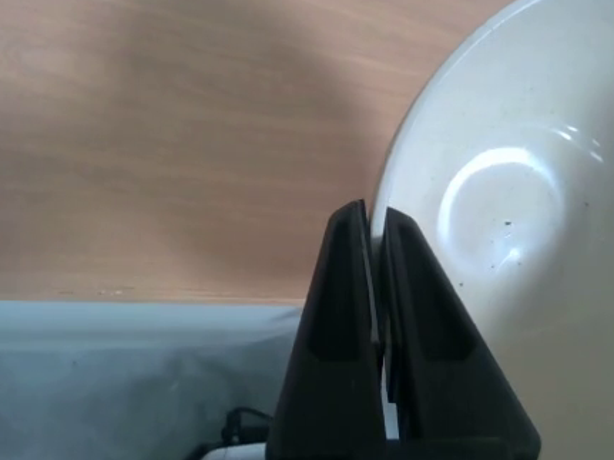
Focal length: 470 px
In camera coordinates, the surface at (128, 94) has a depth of 0.25 metres.
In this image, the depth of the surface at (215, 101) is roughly 0.26 metres.
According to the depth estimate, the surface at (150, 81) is 0.25 metres from the camera.
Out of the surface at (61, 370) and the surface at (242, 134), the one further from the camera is the surface at (61, 370).
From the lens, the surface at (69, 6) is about 0.25 metres away.
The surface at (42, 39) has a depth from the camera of 0.24 metres.
